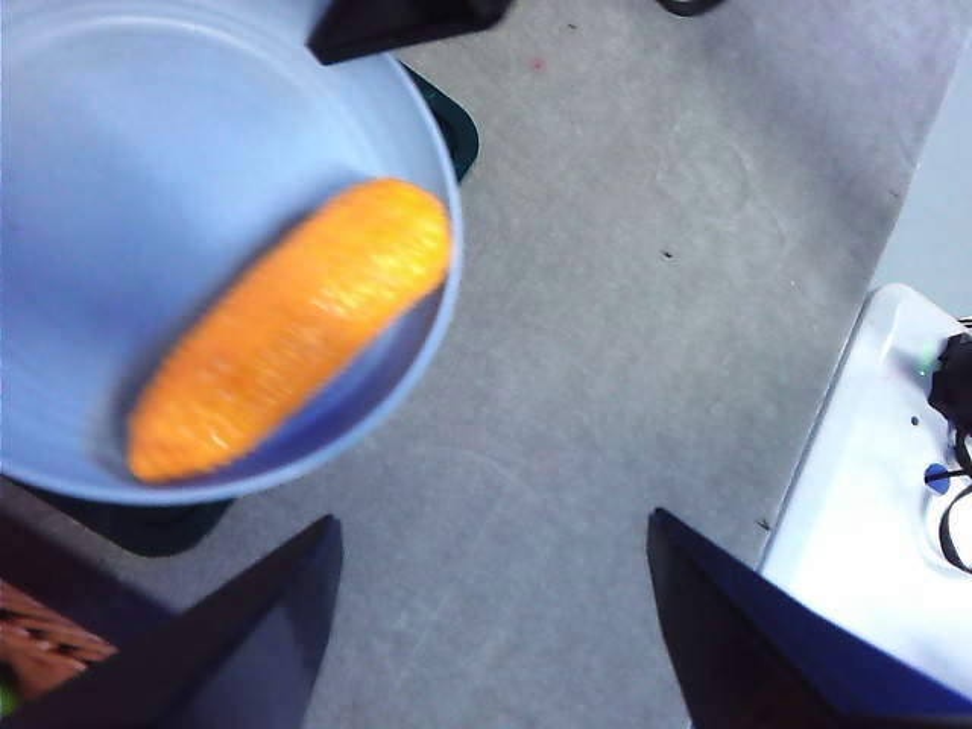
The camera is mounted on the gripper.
From the current fingertip position, the corn located at (290, 325) is reached by moving 2.8 inches left, 0.0 inches up and 4.8 inches forward.
The separation between the fingertips and the plate located at (138, 169) measures 7.6 inches.
To be level with the white box located at (874, 503), the gripper must still advance 9.8 inches.
The TCP must translate sideways to align with the white box located at (874, 503), by 8.7 inches right.
